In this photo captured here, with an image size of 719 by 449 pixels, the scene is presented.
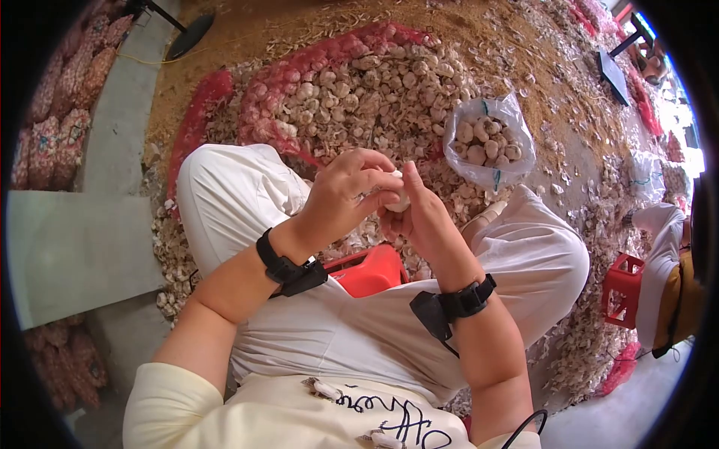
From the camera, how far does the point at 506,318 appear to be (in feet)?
0.74

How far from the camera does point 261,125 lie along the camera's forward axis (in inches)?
23.10

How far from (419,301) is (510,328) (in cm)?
12.8

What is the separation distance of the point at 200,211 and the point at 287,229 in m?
0.18

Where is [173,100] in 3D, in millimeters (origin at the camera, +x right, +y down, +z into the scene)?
(-1024, -714, 814)

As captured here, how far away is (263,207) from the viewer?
0.41m

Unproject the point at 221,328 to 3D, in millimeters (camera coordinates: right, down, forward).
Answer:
(-188, 136, 256)

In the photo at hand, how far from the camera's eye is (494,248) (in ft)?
1.13

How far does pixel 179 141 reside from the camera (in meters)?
0.79

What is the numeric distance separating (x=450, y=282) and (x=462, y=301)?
0.093 feet

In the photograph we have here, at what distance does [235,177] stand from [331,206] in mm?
234

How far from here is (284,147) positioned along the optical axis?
66.2 cm

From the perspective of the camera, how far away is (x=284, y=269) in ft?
0.90

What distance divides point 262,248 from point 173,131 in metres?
1.14

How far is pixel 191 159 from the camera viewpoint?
1.032 ft

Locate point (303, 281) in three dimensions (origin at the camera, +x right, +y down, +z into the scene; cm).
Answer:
(-7.6, 7.2, 30.8)

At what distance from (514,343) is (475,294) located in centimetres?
9.0

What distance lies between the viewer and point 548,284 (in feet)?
0.79
